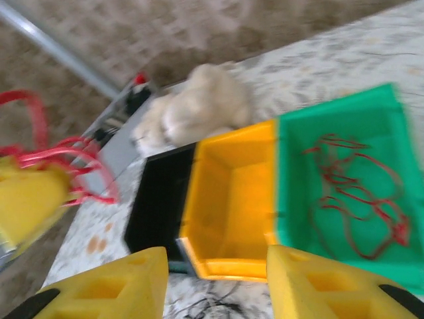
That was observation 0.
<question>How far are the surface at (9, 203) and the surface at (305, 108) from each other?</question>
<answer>Approx. 10.7 inches</answer>
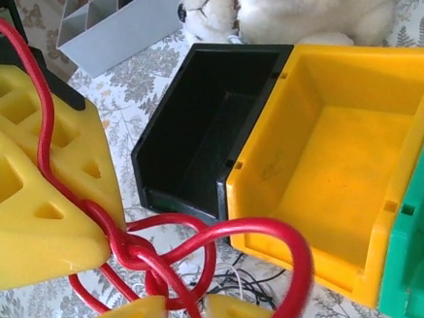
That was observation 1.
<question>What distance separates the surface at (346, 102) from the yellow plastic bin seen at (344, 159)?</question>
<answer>Approx. 2.2 inches</answer>
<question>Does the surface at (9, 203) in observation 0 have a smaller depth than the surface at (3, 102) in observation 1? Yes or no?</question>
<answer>No</answer>
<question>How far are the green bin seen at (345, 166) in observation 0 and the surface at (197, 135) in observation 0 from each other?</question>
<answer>Approx. 8.6 inches</answer>
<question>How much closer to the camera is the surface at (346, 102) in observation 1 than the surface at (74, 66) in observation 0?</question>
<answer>15.3 inches</answer>
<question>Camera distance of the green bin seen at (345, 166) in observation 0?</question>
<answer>Approx. 12.1 inches</answer>
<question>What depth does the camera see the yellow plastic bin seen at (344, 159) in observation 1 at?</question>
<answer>Approx. 13.7 inches</answer>
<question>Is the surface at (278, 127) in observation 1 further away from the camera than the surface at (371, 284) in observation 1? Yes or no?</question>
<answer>Yes</answer>
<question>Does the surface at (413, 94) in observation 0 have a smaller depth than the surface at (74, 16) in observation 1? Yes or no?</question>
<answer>Yes</answer>
